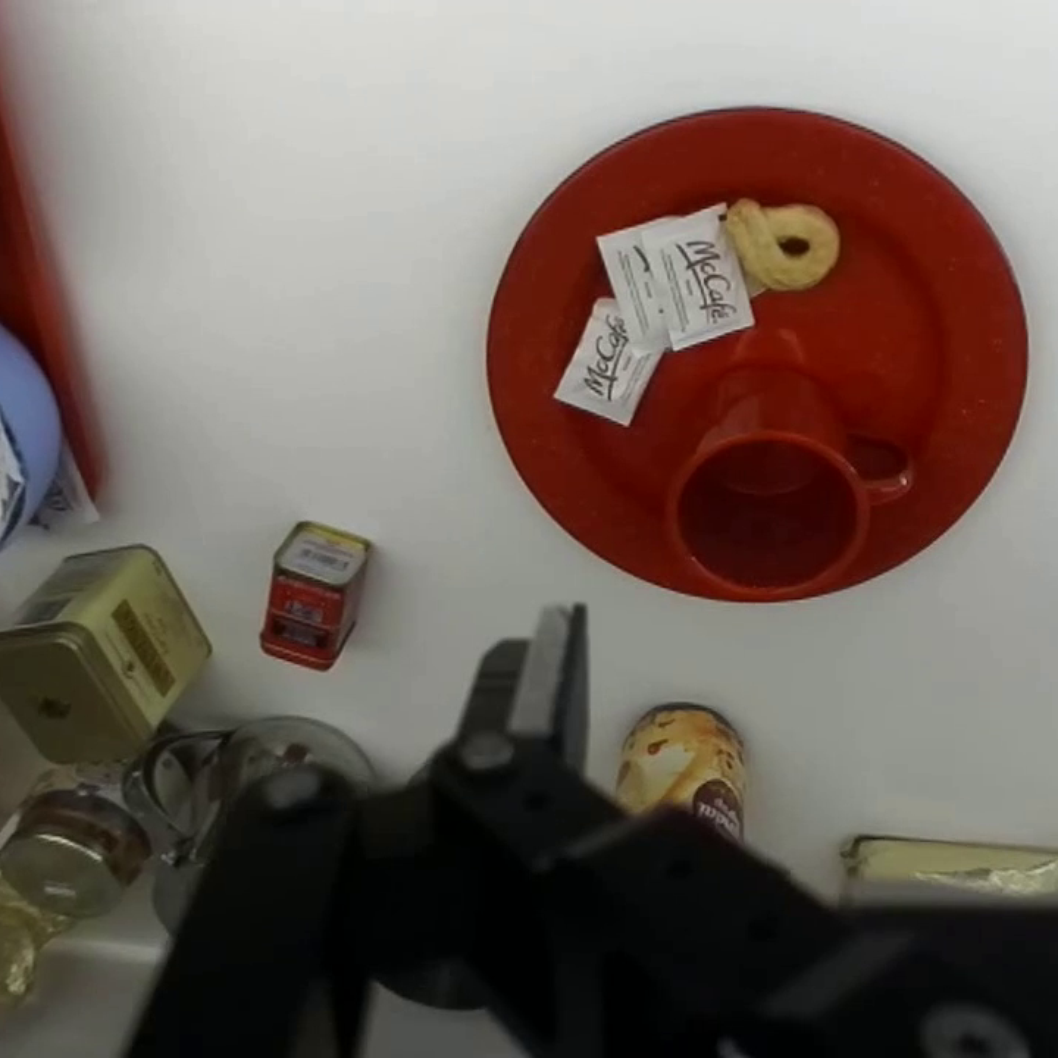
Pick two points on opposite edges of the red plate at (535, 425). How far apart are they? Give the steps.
Actual size: about 24.6 cm
Edge pixels: (488, 353), (1026, 353)
Size in the image = 1026 - 488 = 538 px
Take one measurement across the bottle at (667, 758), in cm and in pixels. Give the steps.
Actual size: about 7.2 cm
Edge pixels: (621, 747), (747, 777)
Size in the image = sqrt((747 - 621)^2 + (777 - 747)^2) = 130 px
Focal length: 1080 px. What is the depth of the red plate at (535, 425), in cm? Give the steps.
Depth = focal length * actual size / size in the image = 1080 * 24.6 / 538 = 49.4 cm
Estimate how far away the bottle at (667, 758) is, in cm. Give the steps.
Depth = focal length * actual size / size in the image = 1080 * 7.2 / 130 = 59.8 cm
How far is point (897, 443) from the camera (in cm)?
50.3
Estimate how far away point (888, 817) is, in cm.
67.7
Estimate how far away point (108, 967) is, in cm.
67.7
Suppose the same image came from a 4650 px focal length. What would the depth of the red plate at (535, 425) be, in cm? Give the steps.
Depth = focal length * actual size / size in the image = 4650 * 24.6 / 538 = 212.6 cm
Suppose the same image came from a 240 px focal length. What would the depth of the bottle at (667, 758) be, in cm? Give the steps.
Depth = focal length * actual size / size in the image = 240 * 7.2 / 130 = 13.3 cm
